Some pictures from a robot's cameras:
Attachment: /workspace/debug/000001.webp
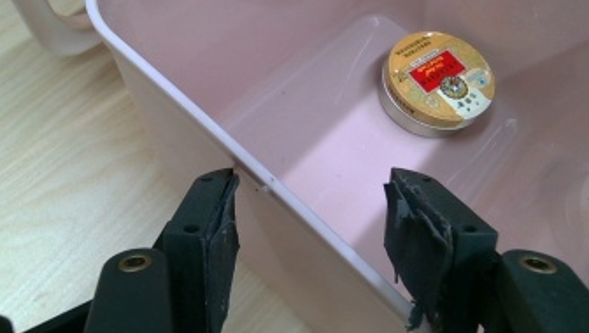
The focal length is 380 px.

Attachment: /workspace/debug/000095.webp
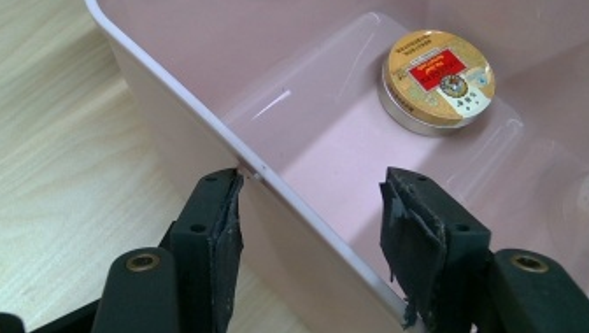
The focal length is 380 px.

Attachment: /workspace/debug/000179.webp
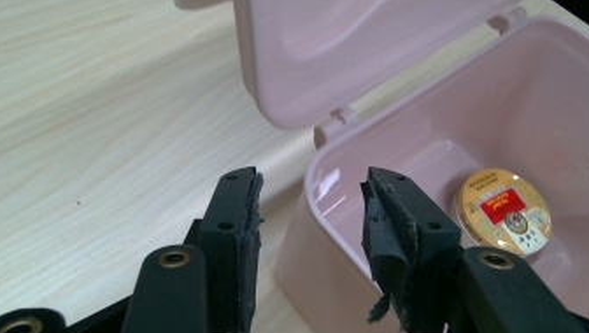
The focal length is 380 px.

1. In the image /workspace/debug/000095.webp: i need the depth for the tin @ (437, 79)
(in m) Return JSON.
{"answer_m": 0.238}
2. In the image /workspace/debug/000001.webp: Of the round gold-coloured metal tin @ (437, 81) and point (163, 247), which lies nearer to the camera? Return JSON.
{"answer": "point (163, 247)"}
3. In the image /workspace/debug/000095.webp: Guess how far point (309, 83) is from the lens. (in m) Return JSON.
{"answer_m": 0.255}
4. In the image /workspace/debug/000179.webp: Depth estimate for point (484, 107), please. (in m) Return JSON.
{"answer_m": 0.301}
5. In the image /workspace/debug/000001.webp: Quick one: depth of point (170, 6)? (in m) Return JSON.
{"answer_m": 0.163}
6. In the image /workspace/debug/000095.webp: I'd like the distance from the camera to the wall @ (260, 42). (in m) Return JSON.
{"answer_m": 0.229}
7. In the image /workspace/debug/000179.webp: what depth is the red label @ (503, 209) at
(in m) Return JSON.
{"answer_m": 0.282}
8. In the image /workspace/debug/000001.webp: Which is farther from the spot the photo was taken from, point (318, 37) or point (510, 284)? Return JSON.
{"answer": "point (318, 37)"}
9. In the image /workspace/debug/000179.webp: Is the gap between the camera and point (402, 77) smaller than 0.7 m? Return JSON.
{"answer": true}
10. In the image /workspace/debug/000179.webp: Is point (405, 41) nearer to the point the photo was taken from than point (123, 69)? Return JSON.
{"answer": true}
